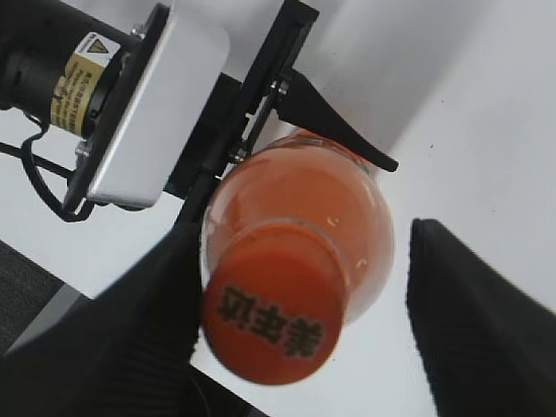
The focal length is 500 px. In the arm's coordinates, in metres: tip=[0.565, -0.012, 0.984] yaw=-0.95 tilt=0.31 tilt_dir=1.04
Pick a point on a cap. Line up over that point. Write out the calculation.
Cap: at (273, 317)
Spot straight below the gripper: (306, 260)
Offset right in the image ≈ -0.005 m
Offset up in the image ≈ -0.005 m
Image right, in the arm's axes = (cos(yaw), sin(yaw)) = (cos(-0.95), sin(-0.95)) = (0.582, -0.813)
Image up, in the arm's axes = (-sin(yaw), cos(yaw)) = (0.813, 0.582)
Move = offset right × image right + offset up × image up = -0.005 × (0.582, -0.813) + (-0.005) × (0.813, 0.582) = (-0.007, 0.001) m
Goal = tip + move = (0.565, -0.012) + (-0.007, 0.001) = (0.558, -0.011) m
Length of the move = √((-0.007)² + 0.001²) = 0.007 m
Already lined up (within 0.02 m)? 0.007 < 0.02, so yes
